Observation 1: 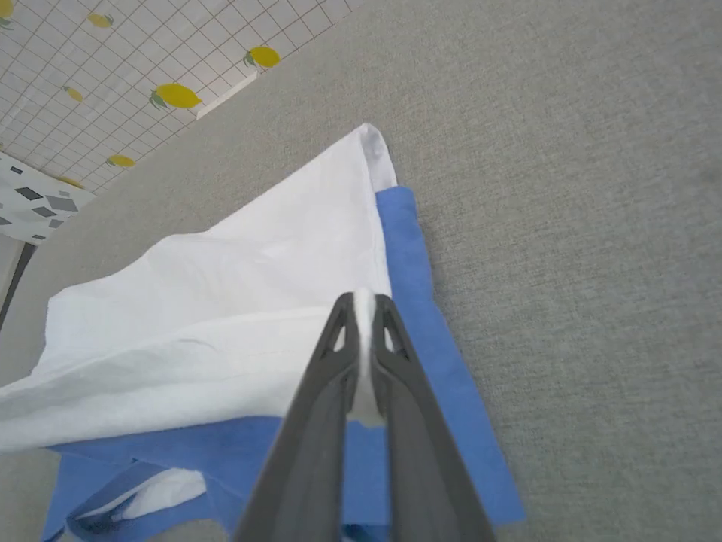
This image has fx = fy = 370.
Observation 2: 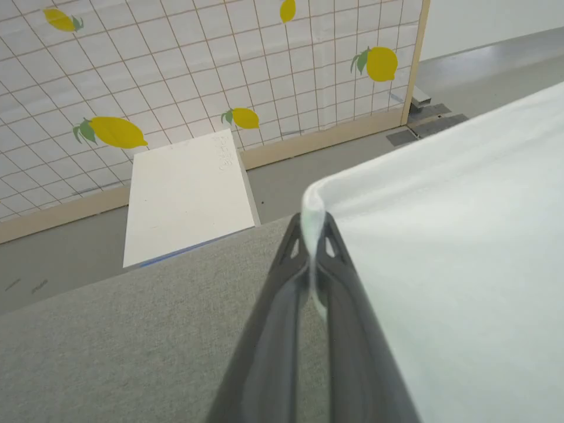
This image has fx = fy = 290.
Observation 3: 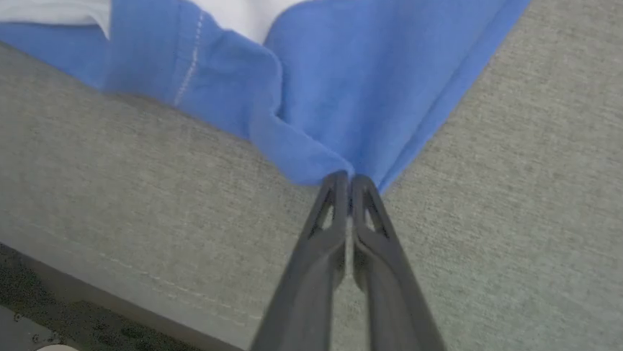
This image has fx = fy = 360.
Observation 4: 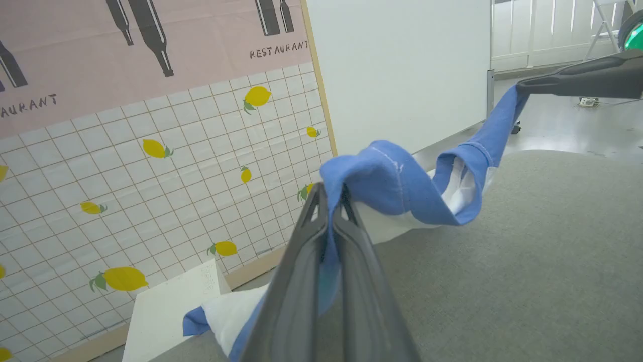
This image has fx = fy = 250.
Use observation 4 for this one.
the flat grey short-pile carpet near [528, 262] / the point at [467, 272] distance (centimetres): 6.5
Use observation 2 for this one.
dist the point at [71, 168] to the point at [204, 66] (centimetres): 36.5
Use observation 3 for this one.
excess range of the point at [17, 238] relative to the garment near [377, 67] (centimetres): 4.4
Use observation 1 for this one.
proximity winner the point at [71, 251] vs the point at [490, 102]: point at [490, 102]
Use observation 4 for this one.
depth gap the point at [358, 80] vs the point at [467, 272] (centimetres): 72.7
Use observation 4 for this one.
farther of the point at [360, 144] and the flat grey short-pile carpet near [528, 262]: point at [360, 144]
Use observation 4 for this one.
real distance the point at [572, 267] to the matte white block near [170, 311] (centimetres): 75.2
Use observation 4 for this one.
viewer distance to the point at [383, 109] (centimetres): 108.7
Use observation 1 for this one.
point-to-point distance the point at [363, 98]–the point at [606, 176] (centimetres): 16.4
